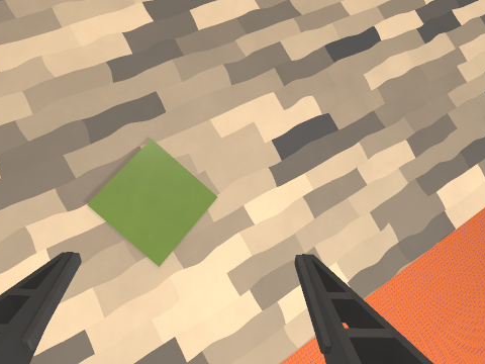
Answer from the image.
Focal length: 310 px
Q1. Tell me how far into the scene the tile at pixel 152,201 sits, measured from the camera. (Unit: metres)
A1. Depth: 0.306 m.

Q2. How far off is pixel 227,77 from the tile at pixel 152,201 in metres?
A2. About 0.171 m, straight-line.

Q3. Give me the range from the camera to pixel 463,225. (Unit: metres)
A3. Depth: 1.449 m.

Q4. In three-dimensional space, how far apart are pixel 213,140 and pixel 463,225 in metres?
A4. About 1.498 m.

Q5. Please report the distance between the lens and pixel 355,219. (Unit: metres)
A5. Somewhere near 0.379 m.

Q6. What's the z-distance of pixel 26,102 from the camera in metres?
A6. 0.290 m or so.

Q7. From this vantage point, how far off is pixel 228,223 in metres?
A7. Looks like 0.331 m.

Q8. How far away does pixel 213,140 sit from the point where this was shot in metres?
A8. Pixel 213,140 sits about 0.344 m away.

